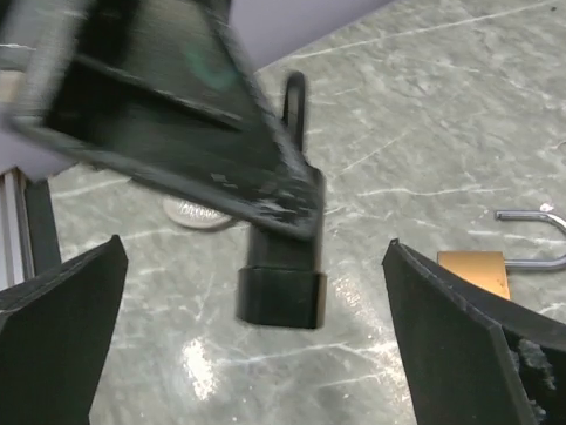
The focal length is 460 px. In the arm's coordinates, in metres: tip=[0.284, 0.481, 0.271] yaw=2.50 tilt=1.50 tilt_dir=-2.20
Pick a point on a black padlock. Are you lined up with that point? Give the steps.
Black padlock: at (281, 292)
Where the gripper would land if it went straight down: (253, 253)
Offset right in the picture ~ 0.012 m
Offset up in the picture ~ -0.020 m
Picture right, in the arm's axes = (cos(yaw), sin(yaw)) = (cos(2.50), sin(2.50)) = (-0.801, 0.598)
Picture up, in the arm's axes = (-sin(yaw), cos(yaw)) = (-0.598, -0.801)
Move = offset right * picture right + offset up * picture up = 0.012 * (-0.801, 0.598) + (-0.020) * (-0.598, -0.801) = (0.002, 0.023) m
Goal = tip + move = (0.284, 0.481) + (0.002, 0.023) = (0.286, 0.504) m
Length of the move = sqrt(0.002**2 + 0.023**2) = 0.023 m
Lined up (within 0.02 m)? 0.023 >= 0.02, so no
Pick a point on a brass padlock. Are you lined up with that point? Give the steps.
Brass padlock: at (478, 269)
Where the gripper would land if it went straight down: (253, 253)
Offset right in the picture ~ 0.115 m
Offset up in the picture ~ 0.095 m, ignoring height (the point only appears below the landing spot because of the viewpoint)
Picture right, in the arm's axes = (cos(yaw), sin(yaw)) = (cos(2.50), sin(2.50)) = (-0.801, 0.598)
Picture up, in the arm's axes = (-sin(yaw), cos(yaw)) = (-0.598, -0.801)
Move = offset right * picture right + offset up * picture up = 0.115 * (-0.801, 0.598) + 0.095 * (-0.598, -0.801) = (-0.149, -0.007) m
Goal = tip + move = (0.284, 0.481) + (-0.149, -0.007) = (0.135, 0.474) m
Length of the move = sqrt((-0.149)**2 + (-0.007)**2) = 0.149 m
Lined up (within 0.02 m)? 0.149 >= 0.02, so no
